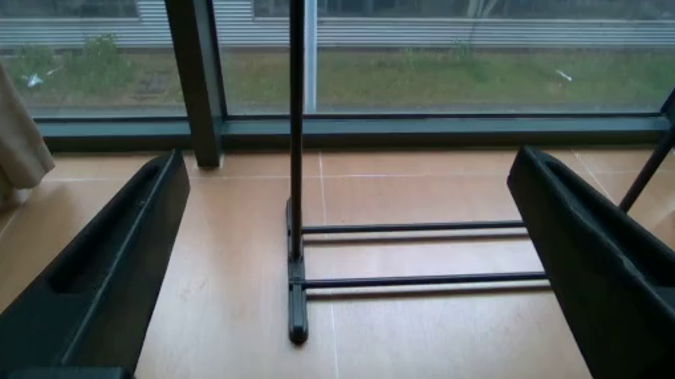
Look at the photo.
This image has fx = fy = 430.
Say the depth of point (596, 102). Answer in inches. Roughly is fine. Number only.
57
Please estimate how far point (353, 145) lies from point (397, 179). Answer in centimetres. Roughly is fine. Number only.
19
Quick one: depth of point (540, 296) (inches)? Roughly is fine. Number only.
39
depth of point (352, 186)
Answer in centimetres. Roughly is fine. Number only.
122
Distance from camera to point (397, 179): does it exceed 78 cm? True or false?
true
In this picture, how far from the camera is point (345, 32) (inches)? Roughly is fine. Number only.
47
